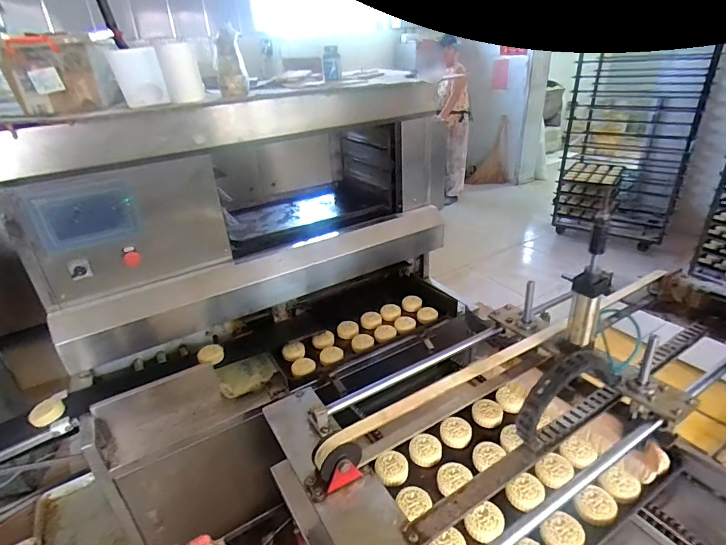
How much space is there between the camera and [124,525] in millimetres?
1458

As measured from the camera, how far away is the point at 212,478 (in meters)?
1.259

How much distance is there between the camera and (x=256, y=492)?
1.399 metres

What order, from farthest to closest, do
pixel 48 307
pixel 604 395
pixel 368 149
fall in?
pixel 368 149 → pixel 48 307 → pixel 604 395

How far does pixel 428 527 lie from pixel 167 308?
37.84 inches

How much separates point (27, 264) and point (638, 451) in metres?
1.405

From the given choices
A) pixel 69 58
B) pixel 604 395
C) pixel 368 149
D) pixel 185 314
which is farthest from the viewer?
pixel 368 149

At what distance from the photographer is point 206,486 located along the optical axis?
49.61 inches

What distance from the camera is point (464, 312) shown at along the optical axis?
1.486 meters

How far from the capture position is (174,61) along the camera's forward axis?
1.070 meters

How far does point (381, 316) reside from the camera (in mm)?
1450

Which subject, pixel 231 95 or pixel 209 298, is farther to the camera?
pixel 209 298

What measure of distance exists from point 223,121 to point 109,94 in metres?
0.317

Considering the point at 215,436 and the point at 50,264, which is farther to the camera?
the point at 215,436

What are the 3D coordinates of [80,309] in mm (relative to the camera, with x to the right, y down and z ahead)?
(-729, 95, 1086)

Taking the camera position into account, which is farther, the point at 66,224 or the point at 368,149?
the point at 368,149

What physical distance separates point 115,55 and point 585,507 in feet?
4.671

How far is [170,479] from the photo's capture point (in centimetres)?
113.6

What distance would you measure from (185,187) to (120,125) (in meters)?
0.267

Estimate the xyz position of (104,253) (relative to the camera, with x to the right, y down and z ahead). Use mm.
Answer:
(-654, -48, 1065)

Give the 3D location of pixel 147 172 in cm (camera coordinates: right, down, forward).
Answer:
(-54.1, -25.0, 105.5)

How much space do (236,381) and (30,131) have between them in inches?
30.96

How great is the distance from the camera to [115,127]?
1.148 metres
